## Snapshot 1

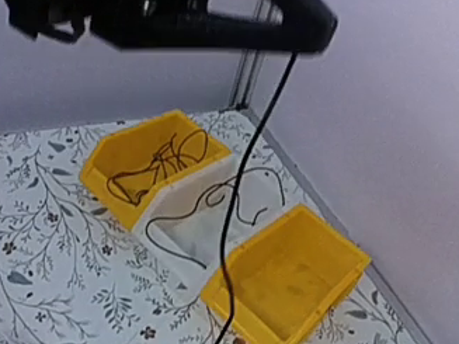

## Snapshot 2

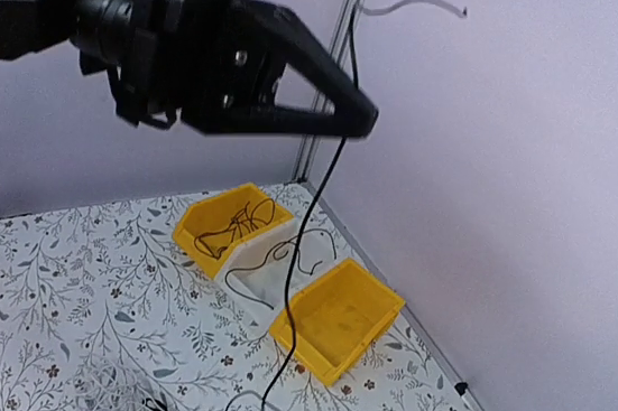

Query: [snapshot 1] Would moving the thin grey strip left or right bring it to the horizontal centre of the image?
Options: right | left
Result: left
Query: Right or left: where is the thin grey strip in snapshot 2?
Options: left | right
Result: right
